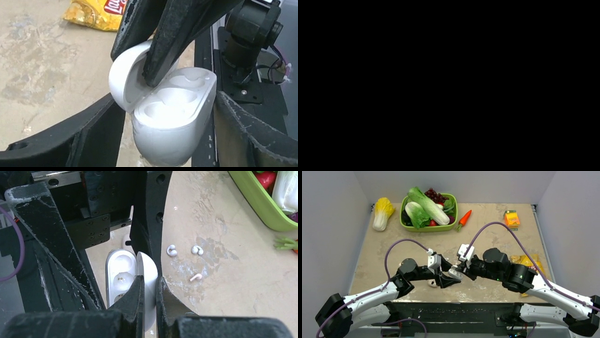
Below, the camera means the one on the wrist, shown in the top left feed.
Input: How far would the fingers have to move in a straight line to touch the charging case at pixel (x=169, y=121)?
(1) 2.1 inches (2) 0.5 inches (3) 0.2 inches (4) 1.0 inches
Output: 1
